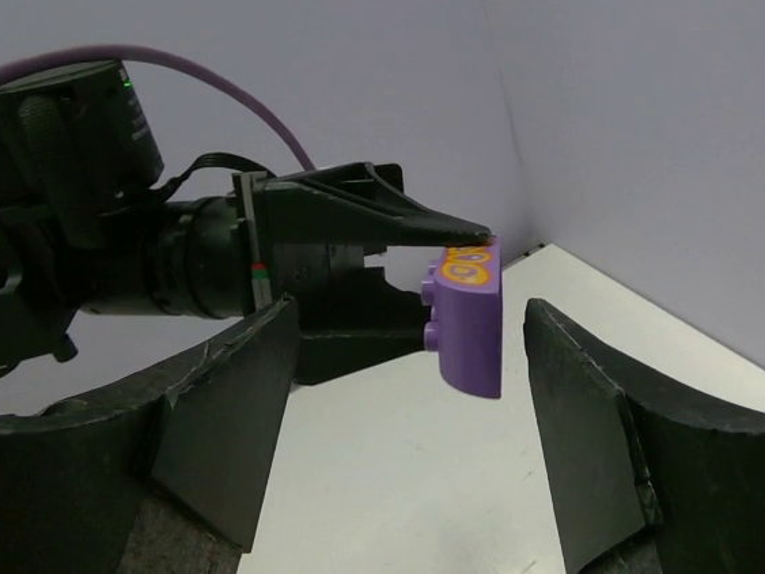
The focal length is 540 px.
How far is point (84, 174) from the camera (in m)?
0.216
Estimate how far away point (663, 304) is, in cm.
65.8
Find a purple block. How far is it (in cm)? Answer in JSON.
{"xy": [461, 289], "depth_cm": 14.6}
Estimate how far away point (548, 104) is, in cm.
68.4
